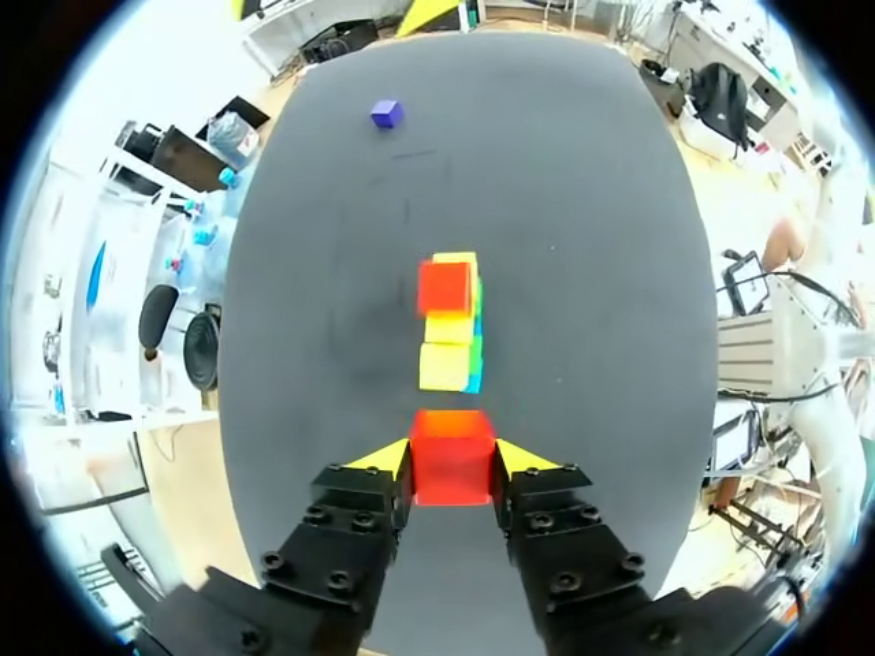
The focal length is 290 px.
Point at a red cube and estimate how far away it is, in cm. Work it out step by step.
Location: (445, 280)
Opposite edges: (419, 289), (470, 289)
Apparent size = 470 - 419 = 51 px
Physical size ≈ 3.1 cm
Distance from the camera = focal length · physical size / apparent size = 290 · 3.1 / 51 = 17.6 cm
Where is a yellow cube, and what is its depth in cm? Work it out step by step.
Location: (442, 362)
Opposite edges: (420, 367), (468, 367)
Apparent size = 468 - 420 = 48 px
Physical size ≈ 3.3 cm
Distance from the camera = focal length · physical size / apparent size = 290 · 3.3 / 48 = 19.9 cm
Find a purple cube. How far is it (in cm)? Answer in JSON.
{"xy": [387, 112], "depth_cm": 28.7}
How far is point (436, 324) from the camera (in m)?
0.20
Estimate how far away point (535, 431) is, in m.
0.27
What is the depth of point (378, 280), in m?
0.30
